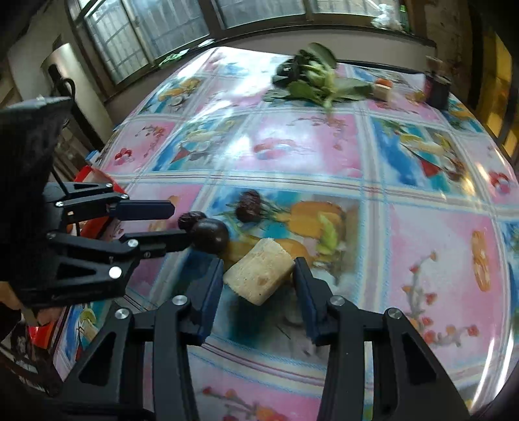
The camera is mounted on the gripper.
Operator: the pale block, width
[A] 0.062 m [B] 0.036 m [C] 0.183 m [D] 0.106 m
Robot: B
Operator: Where along the depth axis is the glossy plastic cloth, counting from the camera?
[A] 0.090 m [B] 0.184 m
Robot: B
Operator: What's the camera depth reading for the pale block?
[A] 0.177 m [B] 0.105 m [C] 0.507 m [D] 0.300 m
Robot: B
